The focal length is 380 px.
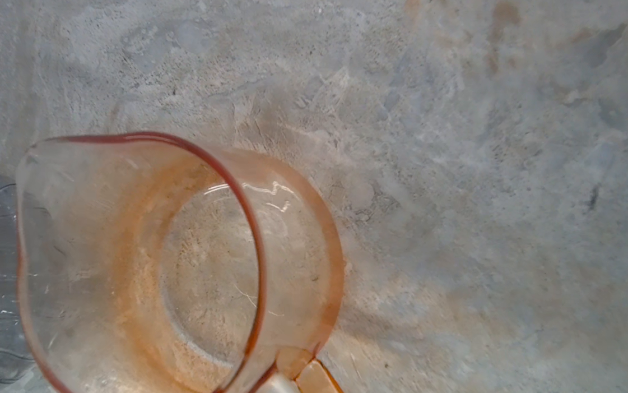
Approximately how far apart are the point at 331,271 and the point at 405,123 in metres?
0.072

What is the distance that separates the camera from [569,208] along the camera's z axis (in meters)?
0.164

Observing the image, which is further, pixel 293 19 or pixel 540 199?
pixel 293 19

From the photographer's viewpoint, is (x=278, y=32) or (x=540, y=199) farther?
(x=278, y=32)

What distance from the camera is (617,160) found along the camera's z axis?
0.165 meters

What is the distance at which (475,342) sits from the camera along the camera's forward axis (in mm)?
161

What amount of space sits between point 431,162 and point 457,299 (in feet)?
0.189

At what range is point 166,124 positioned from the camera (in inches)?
7.81

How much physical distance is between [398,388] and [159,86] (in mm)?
184

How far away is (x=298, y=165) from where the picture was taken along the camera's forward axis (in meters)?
0.184

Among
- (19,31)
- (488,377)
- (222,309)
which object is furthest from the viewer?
(19,31)

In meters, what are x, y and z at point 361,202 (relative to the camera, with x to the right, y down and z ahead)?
(0.021, 0.004, 0.177)

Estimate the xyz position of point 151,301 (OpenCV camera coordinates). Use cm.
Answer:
(-8.5, 5.1, 18.4)

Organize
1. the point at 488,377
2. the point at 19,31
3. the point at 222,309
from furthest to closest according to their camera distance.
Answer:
the point at 19,31 → the point at 222,309 → the point at 488,377

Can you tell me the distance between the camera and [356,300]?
170mm

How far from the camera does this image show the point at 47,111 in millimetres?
211

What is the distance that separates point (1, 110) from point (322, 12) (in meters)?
0.193

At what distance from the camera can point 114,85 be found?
8.15 inches

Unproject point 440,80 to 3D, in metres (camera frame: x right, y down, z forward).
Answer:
(0.055, -0.047, 0.181)

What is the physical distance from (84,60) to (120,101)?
1.34 inches

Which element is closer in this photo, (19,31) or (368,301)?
(368,301)

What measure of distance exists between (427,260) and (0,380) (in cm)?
21.5

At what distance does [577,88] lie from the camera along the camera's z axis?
172 millimetres
